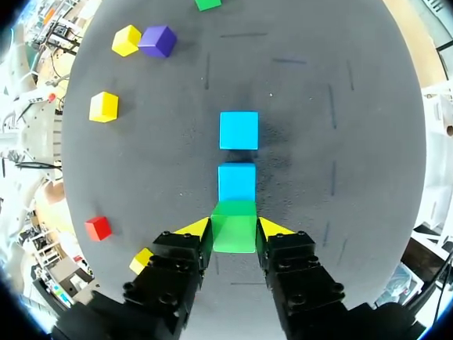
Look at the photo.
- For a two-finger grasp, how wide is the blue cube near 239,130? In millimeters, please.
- It's about 29 millimeters across.
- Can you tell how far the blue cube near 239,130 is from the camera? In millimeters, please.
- Maybe 128 millimeters.
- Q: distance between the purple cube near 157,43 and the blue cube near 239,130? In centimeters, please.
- Close to 13.3 centimeters.
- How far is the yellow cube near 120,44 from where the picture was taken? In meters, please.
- Close to 0.129 meters.
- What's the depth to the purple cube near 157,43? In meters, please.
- 0.127 meters, roughly.
